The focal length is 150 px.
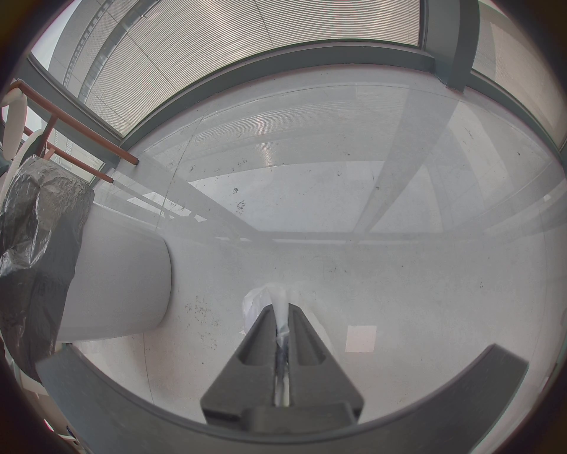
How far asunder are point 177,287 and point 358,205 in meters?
0.247

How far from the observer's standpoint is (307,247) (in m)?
0.147

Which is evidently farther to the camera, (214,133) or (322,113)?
(214,133)

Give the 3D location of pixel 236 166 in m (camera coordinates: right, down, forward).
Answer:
(-0.065, -0.089, 0.209)

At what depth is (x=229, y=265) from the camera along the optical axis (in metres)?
0.165

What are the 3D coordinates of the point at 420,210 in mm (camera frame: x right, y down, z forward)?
(141, -18, 123)

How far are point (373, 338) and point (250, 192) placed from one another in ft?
0.661

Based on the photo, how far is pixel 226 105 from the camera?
0.302 meters

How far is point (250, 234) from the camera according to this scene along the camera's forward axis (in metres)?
0.169

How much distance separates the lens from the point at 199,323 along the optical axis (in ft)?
0.504

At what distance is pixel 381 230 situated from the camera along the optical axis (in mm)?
131

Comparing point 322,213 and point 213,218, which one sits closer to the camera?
point 322,213

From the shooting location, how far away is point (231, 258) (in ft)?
0.549

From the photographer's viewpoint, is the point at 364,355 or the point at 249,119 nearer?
the point at 364,355

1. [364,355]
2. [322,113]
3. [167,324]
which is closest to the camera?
[364,355]

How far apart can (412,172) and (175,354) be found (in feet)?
1.250

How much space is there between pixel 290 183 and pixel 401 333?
0.190 metres

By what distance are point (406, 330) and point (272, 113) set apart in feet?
1.143

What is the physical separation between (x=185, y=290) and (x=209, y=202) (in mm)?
124

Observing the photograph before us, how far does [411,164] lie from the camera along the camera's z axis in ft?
0.452

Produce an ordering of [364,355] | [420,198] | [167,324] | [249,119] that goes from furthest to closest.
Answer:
[249,119]
[167,324]
[420,198]
[364,355]

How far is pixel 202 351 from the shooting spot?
14.1 centimetres

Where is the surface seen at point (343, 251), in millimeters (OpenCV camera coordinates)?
(57, 22, 136)
